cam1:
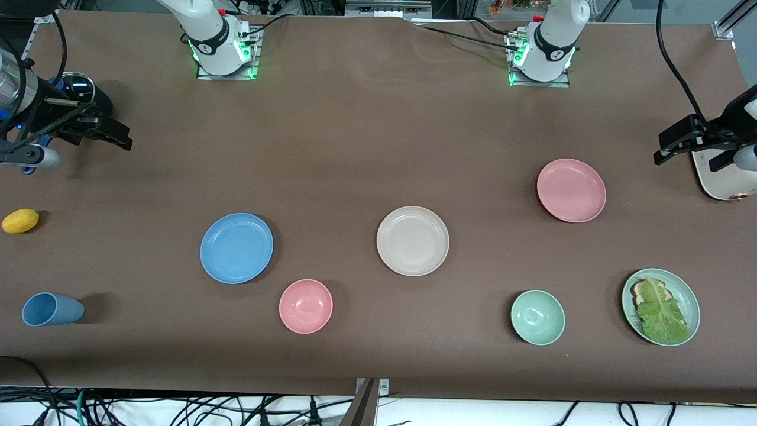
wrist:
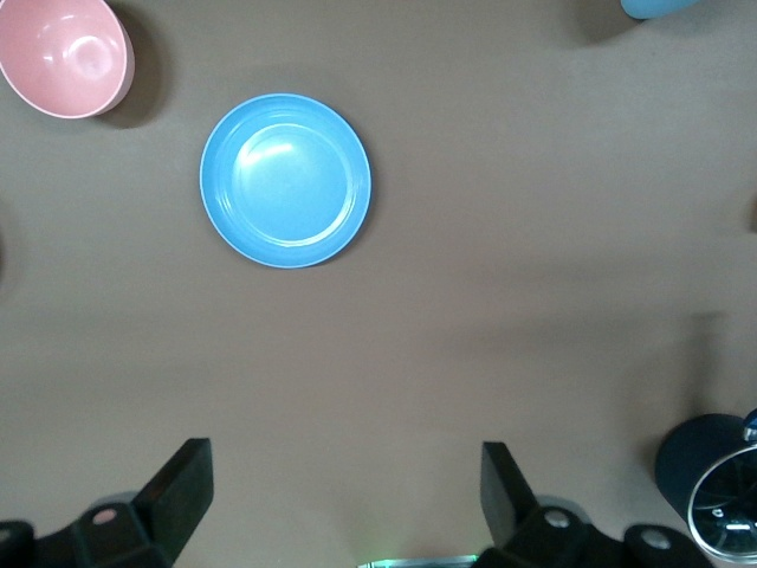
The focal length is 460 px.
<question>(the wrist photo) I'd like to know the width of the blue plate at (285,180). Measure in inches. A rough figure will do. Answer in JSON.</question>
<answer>{"result_in": 8}</answer>
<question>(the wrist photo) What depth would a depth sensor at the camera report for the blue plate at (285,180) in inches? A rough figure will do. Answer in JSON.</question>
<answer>{"result_in": 22}</answer>
